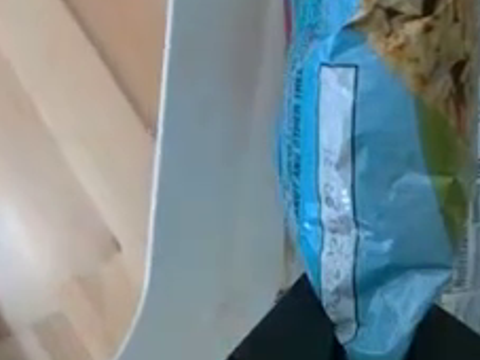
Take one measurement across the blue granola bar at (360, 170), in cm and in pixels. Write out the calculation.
Actual size ≈ 2.3 cm
Endpoints: (280, 165), (472, 178)
Size in pixels = sqrt((472 - 280)^2 + (178 - 165)^2) = 192 px
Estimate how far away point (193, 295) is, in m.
0.209
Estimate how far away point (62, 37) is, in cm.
25.1
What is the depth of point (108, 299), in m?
0.278
